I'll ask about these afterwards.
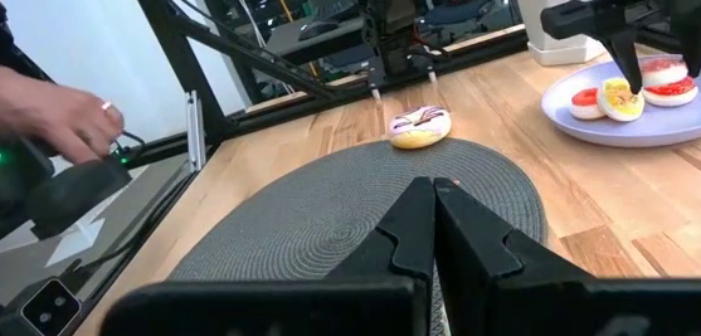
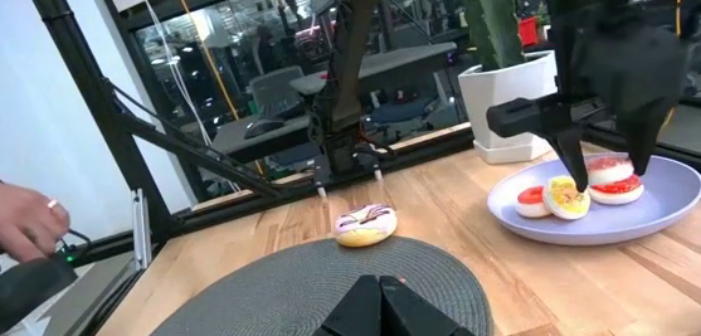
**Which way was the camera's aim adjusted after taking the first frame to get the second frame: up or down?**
up

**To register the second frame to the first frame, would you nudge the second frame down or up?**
up

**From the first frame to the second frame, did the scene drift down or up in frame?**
down

